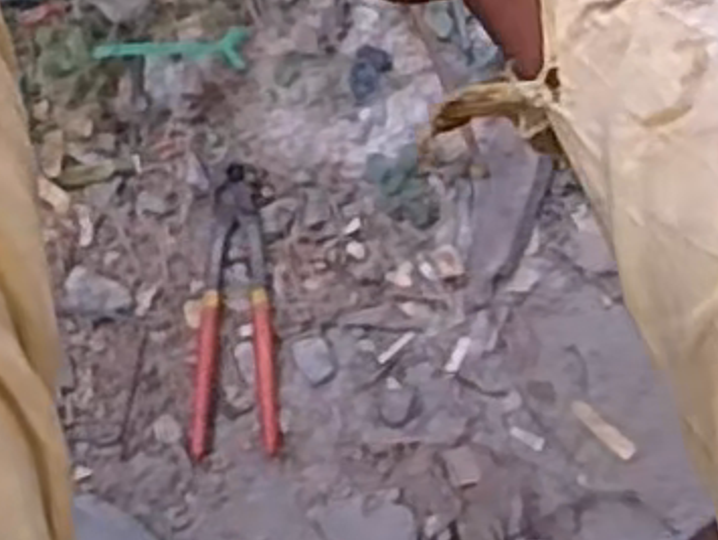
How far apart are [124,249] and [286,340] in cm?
13.8

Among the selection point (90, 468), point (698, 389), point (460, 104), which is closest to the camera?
point (698, 389)

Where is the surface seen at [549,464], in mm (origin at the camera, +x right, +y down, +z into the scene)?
(143, 146, 936)

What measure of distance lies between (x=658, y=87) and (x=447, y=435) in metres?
0.602

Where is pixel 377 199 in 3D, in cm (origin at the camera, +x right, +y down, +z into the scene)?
(1.4, -5.4, 96.2)

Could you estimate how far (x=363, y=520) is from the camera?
910mm

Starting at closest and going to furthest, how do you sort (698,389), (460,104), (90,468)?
(698,389) < (460,104) < (90,468)

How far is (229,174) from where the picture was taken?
956 mm

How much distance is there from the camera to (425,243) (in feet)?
3.168

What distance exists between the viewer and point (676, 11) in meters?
0.362

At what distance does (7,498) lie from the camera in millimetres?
176

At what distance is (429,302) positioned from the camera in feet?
3.150

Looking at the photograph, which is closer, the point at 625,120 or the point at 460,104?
the point at 625,120

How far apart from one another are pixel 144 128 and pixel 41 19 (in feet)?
0.352

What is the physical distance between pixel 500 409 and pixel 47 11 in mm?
449

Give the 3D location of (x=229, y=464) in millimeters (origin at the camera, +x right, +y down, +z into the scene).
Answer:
(-94, 141, 921)

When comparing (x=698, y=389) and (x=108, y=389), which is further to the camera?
(x=108, y=389)

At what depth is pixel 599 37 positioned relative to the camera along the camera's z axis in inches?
14.59

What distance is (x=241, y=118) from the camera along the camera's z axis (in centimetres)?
97.2

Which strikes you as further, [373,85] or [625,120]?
[373,85]

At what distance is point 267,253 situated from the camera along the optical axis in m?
0.951

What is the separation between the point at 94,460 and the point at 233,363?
0.394 ft

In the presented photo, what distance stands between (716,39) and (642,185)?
0.048 meters
